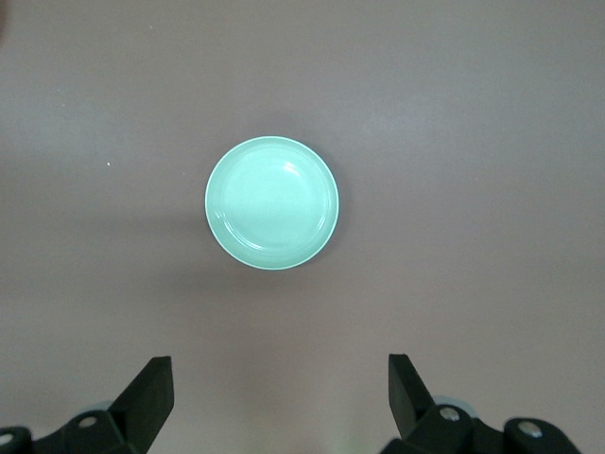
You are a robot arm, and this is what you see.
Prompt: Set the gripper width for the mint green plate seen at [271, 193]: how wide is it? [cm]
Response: 19.6 cm.

